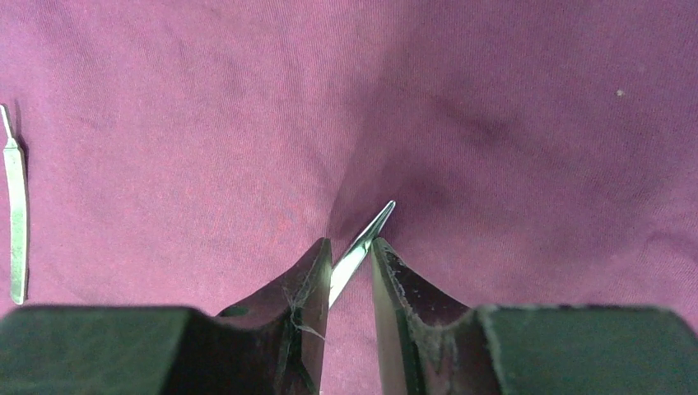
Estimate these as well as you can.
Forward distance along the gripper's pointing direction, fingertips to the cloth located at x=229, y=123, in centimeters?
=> Approx. 3.4 centimeters.
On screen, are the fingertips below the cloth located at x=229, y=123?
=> Yes.
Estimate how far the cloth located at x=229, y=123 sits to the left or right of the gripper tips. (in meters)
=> 0.049 meters left.
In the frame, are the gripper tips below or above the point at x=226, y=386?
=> Above.
